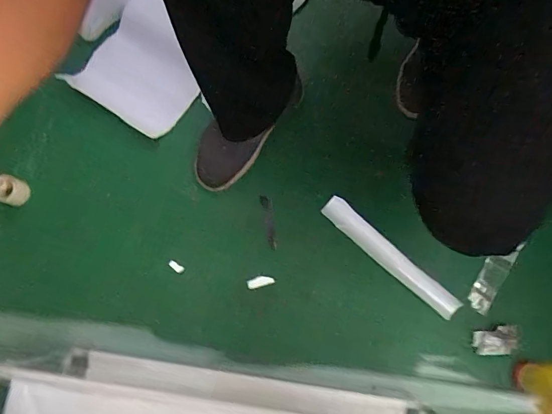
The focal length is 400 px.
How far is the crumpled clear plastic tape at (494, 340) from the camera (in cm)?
67.5
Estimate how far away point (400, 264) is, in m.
0.694
